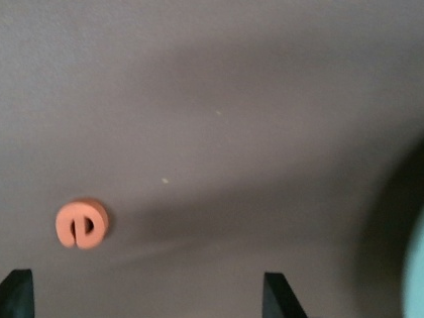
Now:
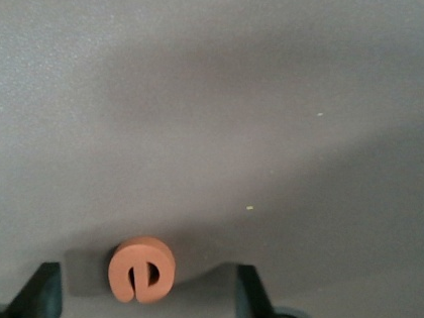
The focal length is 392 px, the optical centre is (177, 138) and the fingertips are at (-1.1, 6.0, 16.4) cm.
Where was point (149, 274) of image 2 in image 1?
[86, 226]
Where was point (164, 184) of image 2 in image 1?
[109, 161]
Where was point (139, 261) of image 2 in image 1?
[79, 217]
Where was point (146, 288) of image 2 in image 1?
[84, 236]
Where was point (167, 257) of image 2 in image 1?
[100, 215]
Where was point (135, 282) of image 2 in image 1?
[76, 232]
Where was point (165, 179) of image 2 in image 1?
[111, 157]
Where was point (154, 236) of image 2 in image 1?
[93, 198]
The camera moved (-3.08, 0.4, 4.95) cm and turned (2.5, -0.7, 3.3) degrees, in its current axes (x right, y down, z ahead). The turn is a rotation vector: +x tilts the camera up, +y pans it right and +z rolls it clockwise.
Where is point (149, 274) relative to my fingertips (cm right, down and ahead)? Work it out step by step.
Match in image 1: (86, 226)
Lens distortion: small
With the camera's turn undone = (86, 226) rotated by (-2.5, 0.7, -3.3) degrees = (96, 249)
Disparity in x = 96 - 149 = -53 px
Pixels from centre = 96 - 177 = -81 px
Depth = (focal length * move right - pixels from centre * move ahead) / disparity = (392 * (-3.08) - (-81) * 4.95) / (-53) = (-1207.36 - (-400.95)) / (-53) = -806.41 / (-53) = 15.2 cm
Right of the camera = (x - centre x) * depth / focal length = (149 - 177) * 15.2 / 392 = -1.1 cm
Down from the camera = (y - centre y) * depth / focal length = (274 - 138) * 15.2 / 392 = 5.3 cm
From the fingertips = (right, down, depth) - fingertips = (-1.1, 5.3, 15.2) - (-1.1, 6.0, 16.4) = (0.0, -0.7, -1.2) cm
Would the fingertips close on that exact spot? yes
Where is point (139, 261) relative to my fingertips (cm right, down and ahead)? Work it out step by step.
Match in image 1: (79, 217)
Lens distortion: small
With the camera's turn undone = (79, 217) rotated by (-2.5, 0.7, -3.3) degrees = (88, 240)
Disparity in x = 88 - 139 = -51 px
Pixels from centre = 88 - 177 = -89 px
Depth = (focal length * move right - pixels from centre * move ahead) / disparity = (392 * (-3.08) - (-89) * 4.95) / (-51) = (-1207.36 - (-440.55)) / (-51) = -766.81 / (-51) = 15.0 cm
Right of the camera = (x - centre x) * depth / focal length = (139 - 177) * 15.0 / 392 = -1.5 cm
Down from the camera = (y - centre y) * depth / focal length = (261 - 138) * 15.0 / 392 = 4.7 cm
From the fingertips = (right, down, depth) - fingertips = (-1.5, 4.7, 15.0) - (-1.1, 6.0, 16.4) = (-0.4, -1.3, -1.4) cm
Would the fingertips close on that exact spot? maybe
